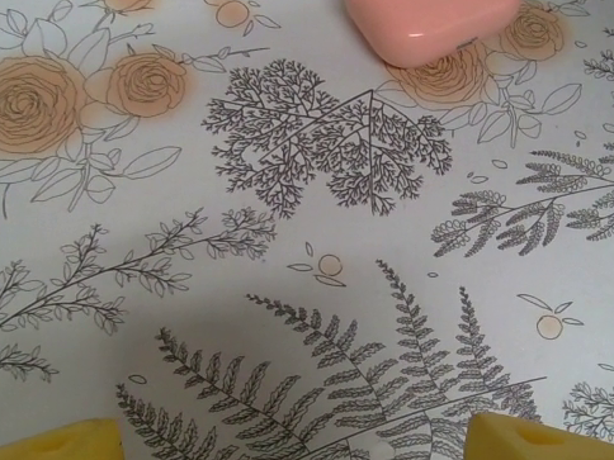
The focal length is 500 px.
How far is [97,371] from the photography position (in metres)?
0.140

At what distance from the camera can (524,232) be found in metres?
0.170

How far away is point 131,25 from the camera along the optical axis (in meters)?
0.181

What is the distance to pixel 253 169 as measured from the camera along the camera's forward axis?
16.7 centimetres

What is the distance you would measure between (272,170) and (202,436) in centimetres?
8.7

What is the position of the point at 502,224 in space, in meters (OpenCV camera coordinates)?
(0.066, -0.002, 0.171)

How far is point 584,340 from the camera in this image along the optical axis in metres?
0.160

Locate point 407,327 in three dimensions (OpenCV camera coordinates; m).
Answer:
(0.031, 0.031, 0.155)

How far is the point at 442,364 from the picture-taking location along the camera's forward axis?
0.500ft

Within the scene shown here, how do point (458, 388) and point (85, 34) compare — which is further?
point (85, 34)

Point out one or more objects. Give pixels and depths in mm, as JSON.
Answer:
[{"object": "salmon-pink case", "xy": [433, 4], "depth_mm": 173}]

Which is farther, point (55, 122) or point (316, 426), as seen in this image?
point (55, 122)

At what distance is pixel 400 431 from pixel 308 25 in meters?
0.146

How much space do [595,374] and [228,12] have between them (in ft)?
0.583

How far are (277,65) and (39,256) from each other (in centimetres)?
10.4

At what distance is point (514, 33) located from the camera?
19.8cm

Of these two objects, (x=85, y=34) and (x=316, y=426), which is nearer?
(x=316, y=426)

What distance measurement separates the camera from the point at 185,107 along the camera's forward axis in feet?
0.565
